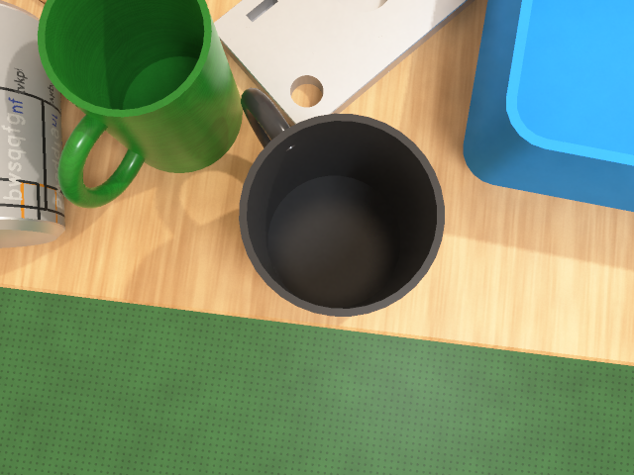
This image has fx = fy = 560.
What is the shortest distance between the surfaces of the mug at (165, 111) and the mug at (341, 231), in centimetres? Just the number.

0.9

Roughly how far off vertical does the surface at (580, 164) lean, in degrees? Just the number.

0

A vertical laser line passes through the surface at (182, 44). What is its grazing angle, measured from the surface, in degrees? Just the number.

0

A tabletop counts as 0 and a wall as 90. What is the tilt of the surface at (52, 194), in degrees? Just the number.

83

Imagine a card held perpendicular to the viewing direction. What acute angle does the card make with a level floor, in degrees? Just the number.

7

